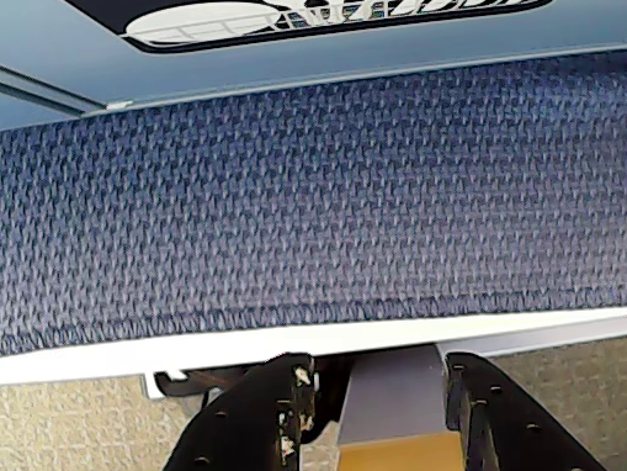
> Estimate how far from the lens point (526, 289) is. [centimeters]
29.3 centimeters.
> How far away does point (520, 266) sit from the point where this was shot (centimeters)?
About 29.1 centimeters.
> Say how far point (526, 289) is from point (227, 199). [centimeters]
Around 11.4 centimeters.
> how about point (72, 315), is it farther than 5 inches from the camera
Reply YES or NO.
YES
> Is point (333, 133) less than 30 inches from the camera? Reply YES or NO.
YES
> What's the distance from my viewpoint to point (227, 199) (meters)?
It's 0.294 meters away.
